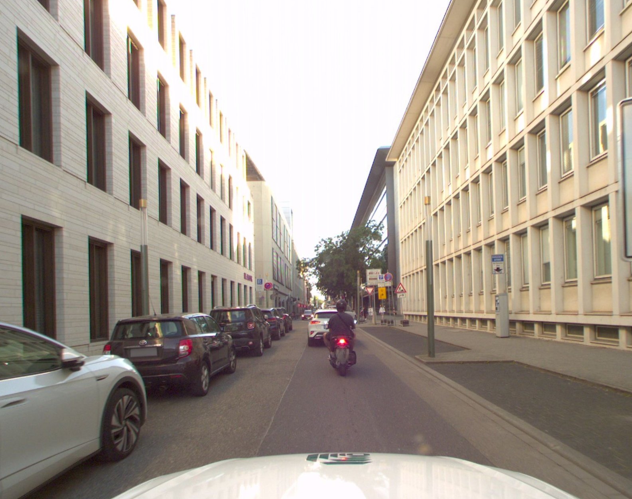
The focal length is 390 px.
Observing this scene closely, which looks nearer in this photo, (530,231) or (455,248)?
(530,231)

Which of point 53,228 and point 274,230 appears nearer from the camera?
point 53,228

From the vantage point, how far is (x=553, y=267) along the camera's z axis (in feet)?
38.7

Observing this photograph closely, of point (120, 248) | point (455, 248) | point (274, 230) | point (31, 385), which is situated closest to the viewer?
point (31, 385)

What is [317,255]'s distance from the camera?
53568mm

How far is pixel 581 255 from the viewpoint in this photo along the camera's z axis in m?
4.06

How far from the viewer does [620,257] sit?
3.89m

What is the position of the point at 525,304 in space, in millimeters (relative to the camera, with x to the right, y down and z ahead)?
(7750, 2001, 13858)

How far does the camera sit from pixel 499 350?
10.6m

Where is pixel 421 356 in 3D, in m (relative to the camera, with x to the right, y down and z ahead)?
(2.96, 2.95, 10.45)

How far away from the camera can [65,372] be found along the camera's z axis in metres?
3.37

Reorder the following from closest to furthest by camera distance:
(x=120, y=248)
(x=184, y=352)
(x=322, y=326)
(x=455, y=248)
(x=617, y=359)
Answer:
(x=184, y=352), (x=617, y=359), (x=120, y=248), (x=322, y=326), (x=455, y=248)

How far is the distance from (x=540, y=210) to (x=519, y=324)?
13.7ft

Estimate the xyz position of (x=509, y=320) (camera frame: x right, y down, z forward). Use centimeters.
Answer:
(759, 273, 1464)

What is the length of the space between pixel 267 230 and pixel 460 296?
1329 inches

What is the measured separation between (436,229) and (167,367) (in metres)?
21.7

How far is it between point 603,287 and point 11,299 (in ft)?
46.2

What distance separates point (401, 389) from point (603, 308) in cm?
680

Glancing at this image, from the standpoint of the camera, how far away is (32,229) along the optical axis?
9552mm

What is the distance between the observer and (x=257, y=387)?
7354 millimetres

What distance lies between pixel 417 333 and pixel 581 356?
10305 millimetres

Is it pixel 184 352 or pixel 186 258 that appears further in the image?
pixel 186 258

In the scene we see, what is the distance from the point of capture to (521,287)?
14.2 metres
